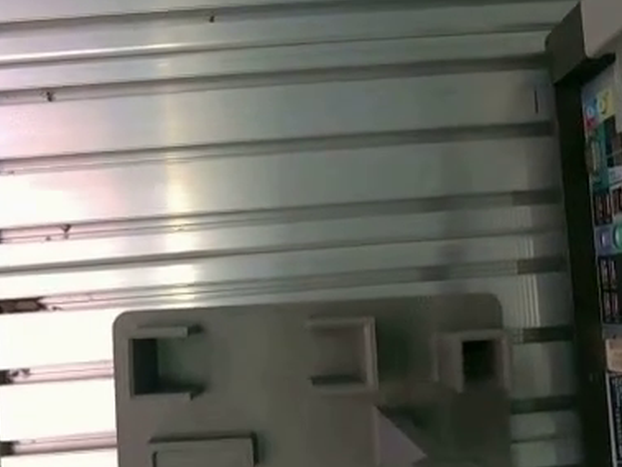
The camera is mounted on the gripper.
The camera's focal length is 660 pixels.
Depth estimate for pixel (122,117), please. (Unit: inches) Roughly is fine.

approximately 15 in

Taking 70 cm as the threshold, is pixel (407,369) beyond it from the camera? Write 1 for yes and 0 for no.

0

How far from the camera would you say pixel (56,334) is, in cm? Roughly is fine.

approximately 36 cm

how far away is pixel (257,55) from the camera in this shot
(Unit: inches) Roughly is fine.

approximately 15 in

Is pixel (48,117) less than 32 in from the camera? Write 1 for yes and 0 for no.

1

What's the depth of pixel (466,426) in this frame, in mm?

approximately 358 mm

